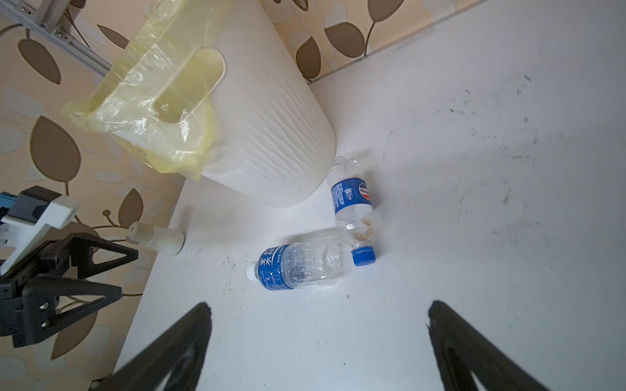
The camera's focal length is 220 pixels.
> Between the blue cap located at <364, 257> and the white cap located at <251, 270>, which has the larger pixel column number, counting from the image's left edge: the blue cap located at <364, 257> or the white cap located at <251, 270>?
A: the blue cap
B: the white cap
A: the blue cap
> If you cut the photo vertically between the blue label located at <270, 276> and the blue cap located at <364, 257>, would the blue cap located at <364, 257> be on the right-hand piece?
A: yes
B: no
A: yes
